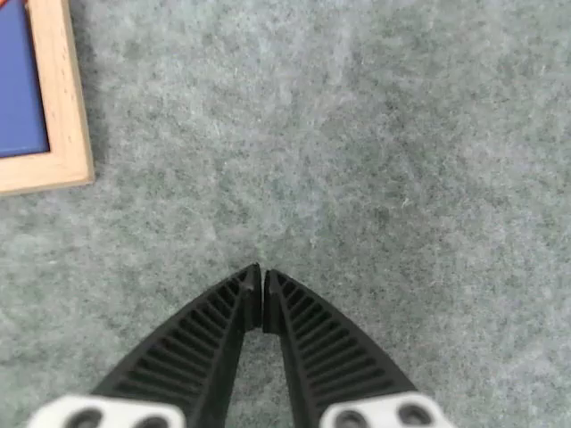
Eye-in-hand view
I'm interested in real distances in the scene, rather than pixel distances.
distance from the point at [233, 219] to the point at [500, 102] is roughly 12 cm
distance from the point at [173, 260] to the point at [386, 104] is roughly 10 cm
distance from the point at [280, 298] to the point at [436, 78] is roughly 11 cm
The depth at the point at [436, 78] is 16 cm.
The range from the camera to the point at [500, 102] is 17 cm.
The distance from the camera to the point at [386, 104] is 16 cm.
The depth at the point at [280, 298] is 11 cm.
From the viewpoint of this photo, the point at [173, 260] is 14 cm away.
